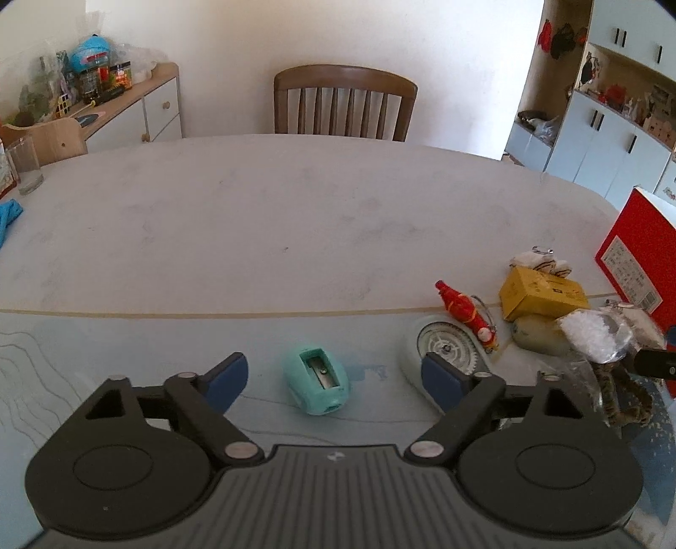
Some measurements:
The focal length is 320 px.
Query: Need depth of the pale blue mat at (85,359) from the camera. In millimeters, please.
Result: It's about 150 mm away.
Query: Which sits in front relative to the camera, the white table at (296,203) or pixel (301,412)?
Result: pixel (301,412)
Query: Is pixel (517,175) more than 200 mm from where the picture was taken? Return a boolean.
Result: true
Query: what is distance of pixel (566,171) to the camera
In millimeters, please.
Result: 1851 mm, roughly.
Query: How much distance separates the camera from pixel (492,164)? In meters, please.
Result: Pixel (492,164) sits about 0.427 m away.
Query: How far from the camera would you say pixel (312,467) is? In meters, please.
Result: About 0.055 m.
